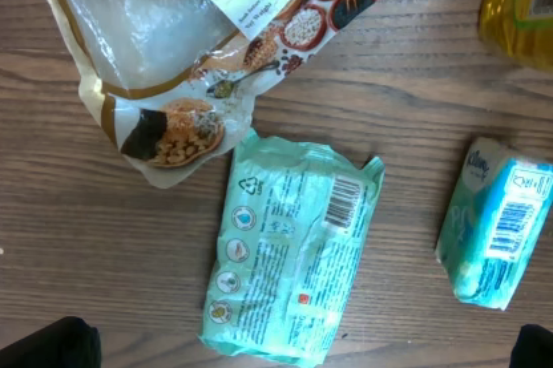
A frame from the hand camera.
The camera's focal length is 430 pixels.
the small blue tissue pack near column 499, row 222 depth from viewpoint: 195 mm
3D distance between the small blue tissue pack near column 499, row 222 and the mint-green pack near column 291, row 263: 103 mm
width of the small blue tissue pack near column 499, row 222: 48 mm
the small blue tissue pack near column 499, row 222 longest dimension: 74 mm
